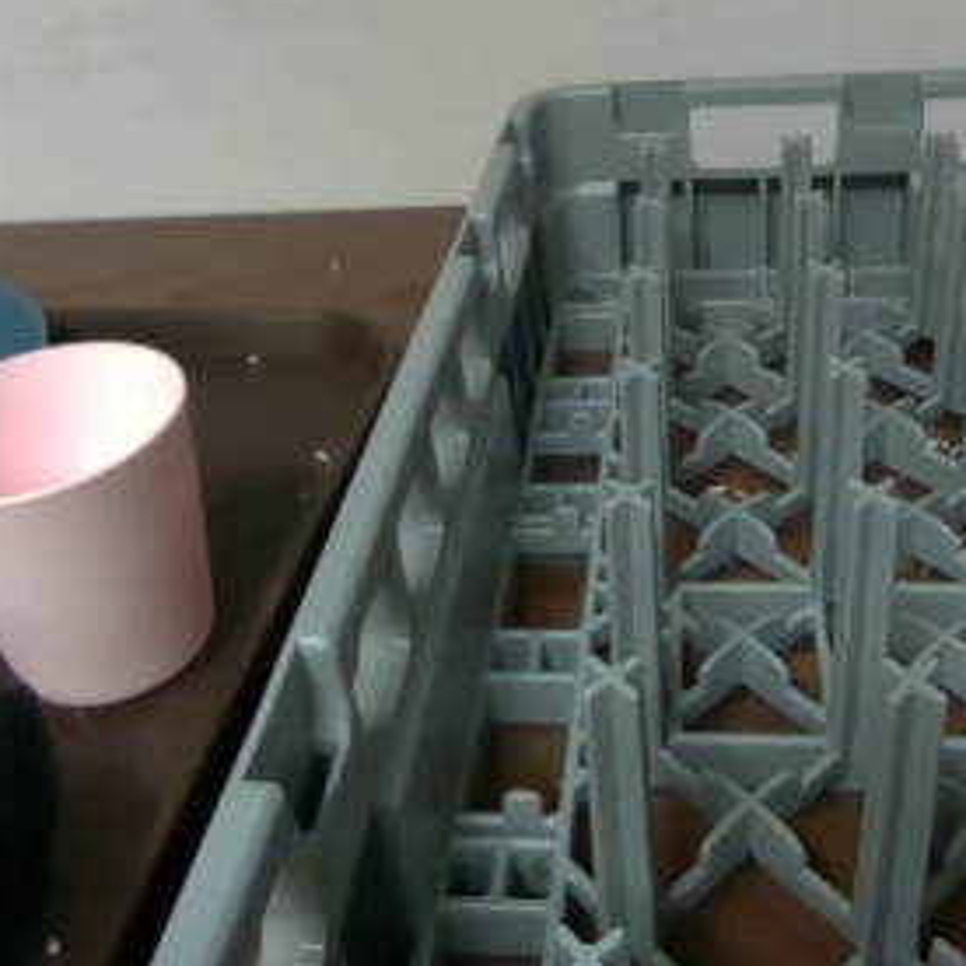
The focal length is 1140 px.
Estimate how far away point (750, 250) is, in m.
0.499
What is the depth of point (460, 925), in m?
0.247
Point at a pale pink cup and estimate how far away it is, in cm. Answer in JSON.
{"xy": [47, 453], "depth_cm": 33.3}
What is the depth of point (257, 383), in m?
0.474
